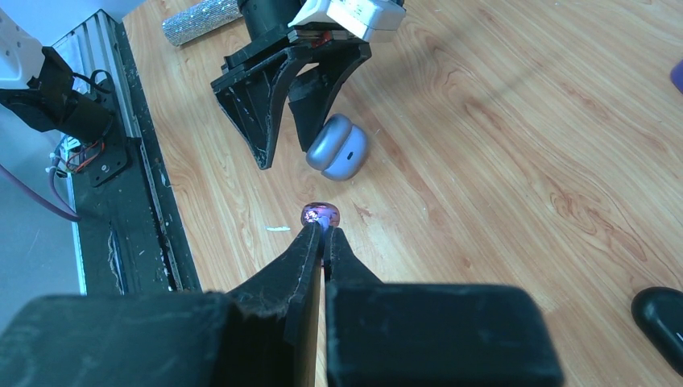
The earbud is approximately 56 millimetres in width.
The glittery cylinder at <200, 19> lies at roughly 517 millimetres from the camera.
